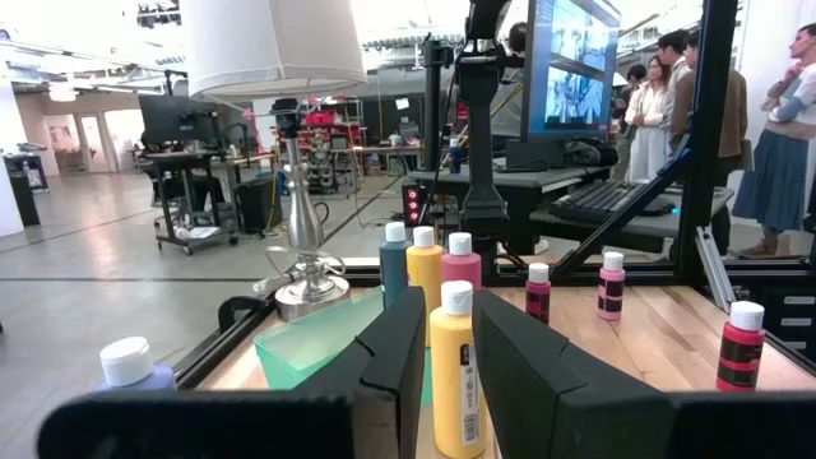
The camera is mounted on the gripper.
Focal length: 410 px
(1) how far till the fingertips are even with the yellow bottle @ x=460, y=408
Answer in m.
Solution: 0.191 m
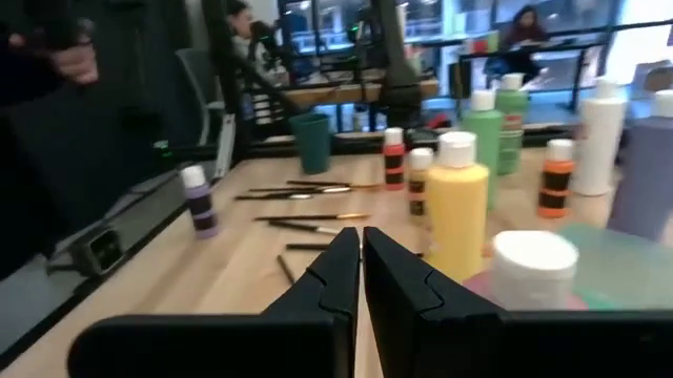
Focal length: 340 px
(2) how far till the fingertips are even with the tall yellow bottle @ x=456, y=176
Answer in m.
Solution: 0.151 m
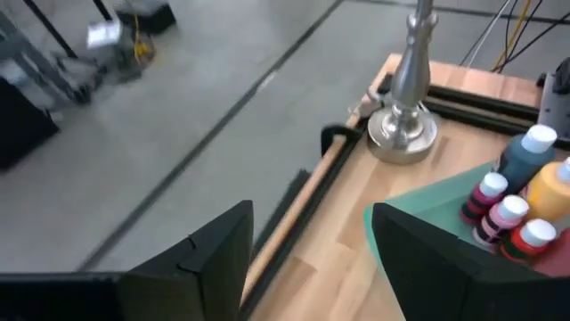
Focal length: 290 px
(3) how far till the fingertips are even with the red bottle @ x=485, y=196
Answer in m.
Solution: 0.260 m
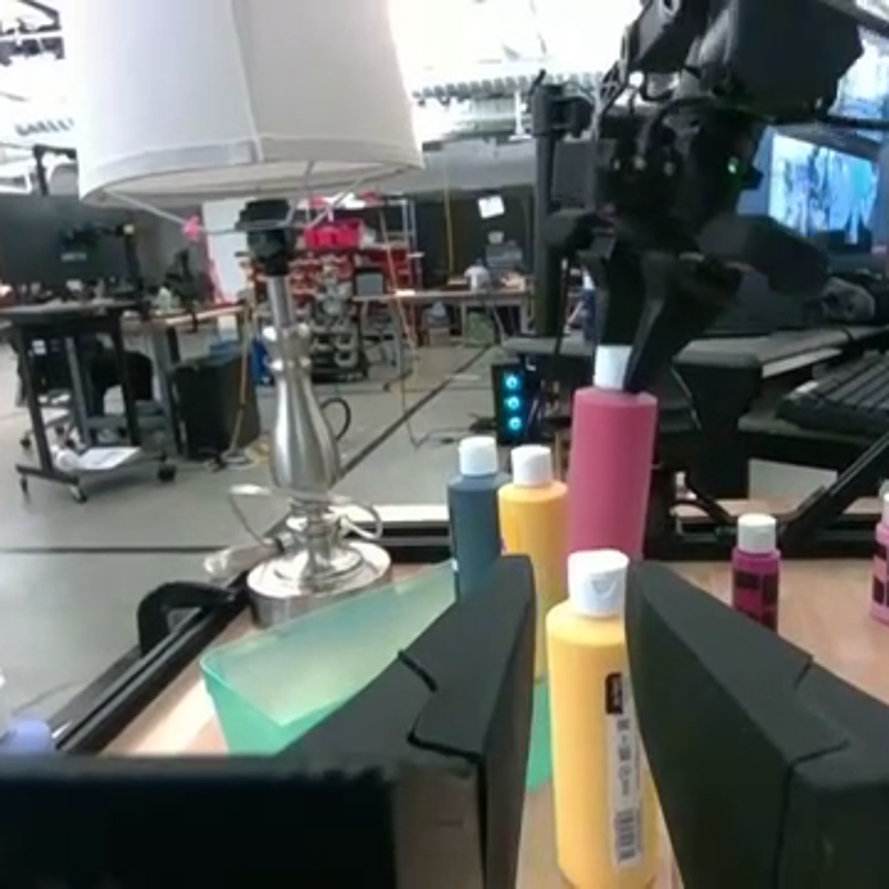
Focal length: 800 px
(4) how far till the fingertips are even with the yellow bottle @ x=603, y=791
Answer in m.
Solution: 0.190 m
